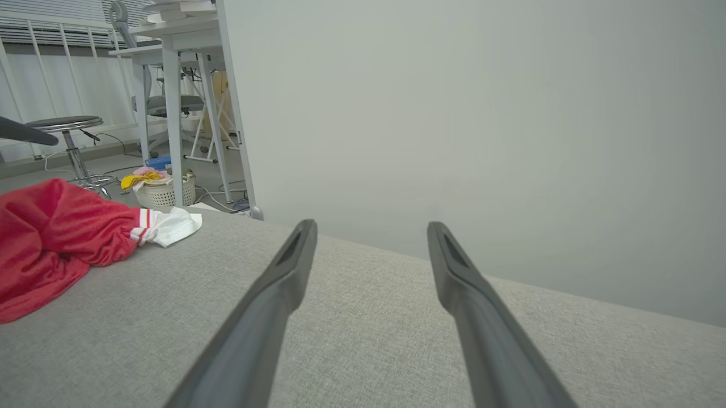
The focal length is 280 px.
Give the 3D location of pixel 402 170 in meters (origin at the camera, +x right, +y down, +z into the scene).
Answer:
(0.085, -0.066, 0.565)

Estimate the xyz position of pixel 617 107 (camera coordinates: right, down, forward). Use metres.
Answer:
(0.367, -0.136, 0.382)

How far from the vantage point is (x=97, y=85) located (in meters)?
2.394

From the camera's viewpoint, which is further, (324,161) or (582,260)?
(324,161)

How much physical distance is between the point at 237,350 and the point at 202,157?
9.172 ft

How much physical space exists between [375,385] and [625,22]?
1.713 ft

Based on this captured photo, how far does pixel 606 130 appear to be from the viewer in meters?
0.398

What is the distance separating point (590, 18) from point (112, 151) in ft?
11.613

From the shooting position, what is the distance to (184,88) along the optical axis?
8.548 ft

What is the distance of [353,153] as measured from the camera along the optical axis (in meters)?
0.603

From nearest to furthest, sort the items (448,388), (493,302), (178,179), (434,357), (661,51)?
(493,302), (448,388), (434,357), (661,51), (178,179)

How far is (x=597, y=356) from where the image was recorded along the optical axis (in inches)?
8.62

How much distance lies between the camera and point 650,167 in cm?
38.9

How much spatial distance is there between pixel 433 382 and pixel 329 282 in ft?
0.468

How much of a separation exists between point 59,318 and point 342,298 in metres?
0.271

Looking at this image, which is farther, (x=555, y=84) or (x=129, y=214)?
(x=555, y=84)

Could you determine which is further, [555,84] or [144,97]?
[144,97]

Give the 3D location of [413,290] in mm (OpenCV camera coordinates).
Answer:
(55, 94, 295)

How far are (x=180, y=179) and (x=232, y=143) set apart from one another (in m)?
1.766

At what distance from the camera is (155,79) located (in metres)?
2.278

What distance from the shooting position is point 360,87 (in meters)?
0.541

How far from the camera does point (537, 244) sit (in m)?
0.500

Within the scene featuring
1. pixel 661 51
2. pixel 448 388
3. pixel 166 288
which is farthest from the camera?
pixel 661 51
